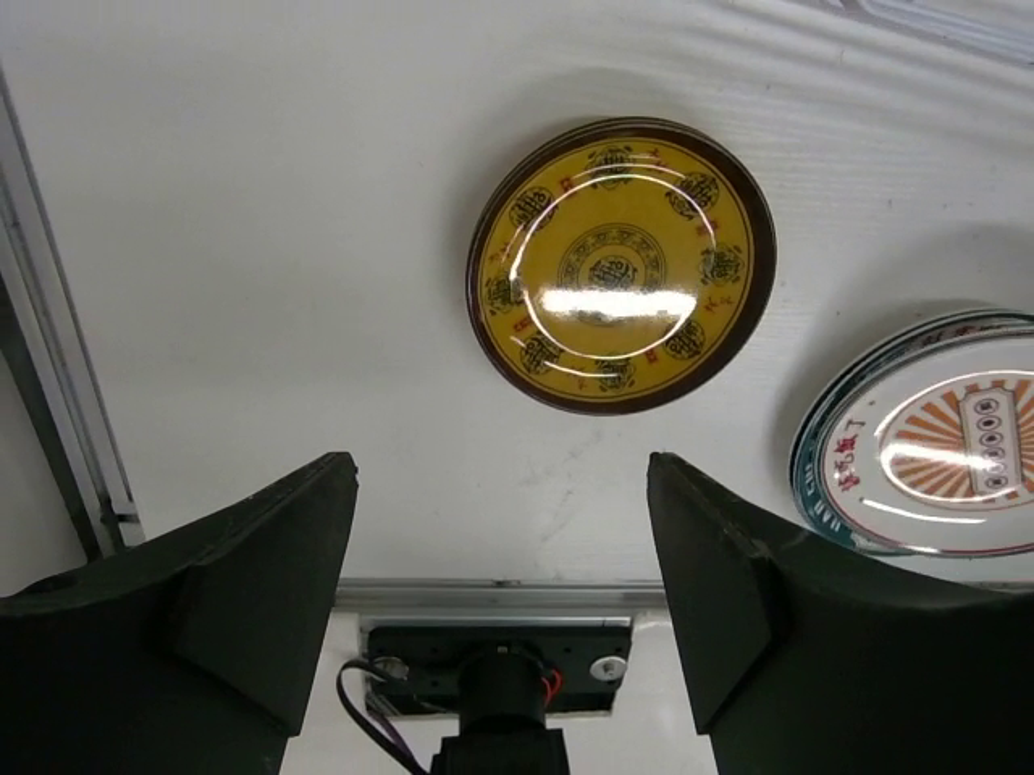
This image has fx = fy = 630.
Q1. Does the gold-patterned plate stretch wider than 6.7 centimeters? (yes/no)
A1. yes

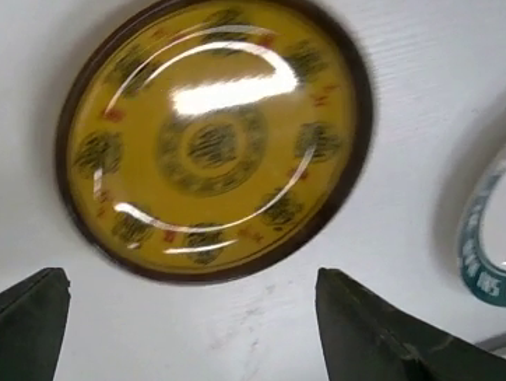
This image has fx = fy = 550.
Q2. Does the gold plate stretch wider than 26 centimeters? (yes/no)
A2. no

